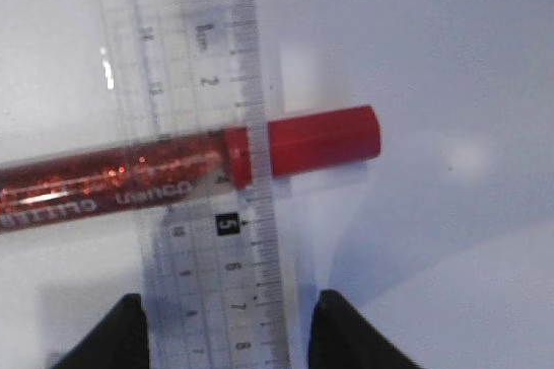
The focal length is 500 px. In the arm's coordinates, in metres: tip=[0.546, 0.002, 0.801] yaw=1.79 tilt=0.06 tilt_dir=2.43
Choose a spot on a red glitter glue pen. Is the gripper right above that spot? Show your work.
Red glitter glue pen: pixel (66, 191)
Going straight down, the gripper lands at: (226, 305)
Gap right in the picture ≈ -0.034 m
Gap up in the picture ≈ 0.031 m
Picture right, in the arm's axes = (cos(yaw), sin(yaw)) = (cos(1.79), sin(1.79)) = (-0.217, 0.976)
Picture up, in the arm's axes = (-sin(yaw), cos(yaw)) = (-0.976, -0.217)
Move = gap right * picture right + gap up * picture up = -0.034 * (-0.217, 0.976) + 0.031 * (-0.976, -0.217) = (-0.023, -0.040) m
Goal = tip + move = (0.546, 0.002) + (-0.023, -0.040) = (0.523, -0.038) m
Length of the move = sqrt((-0.023)^2 + (-0.040)^2) = 0.046 m
Lined up (within 0.02 m)? 0.046 >= 0.02, so no
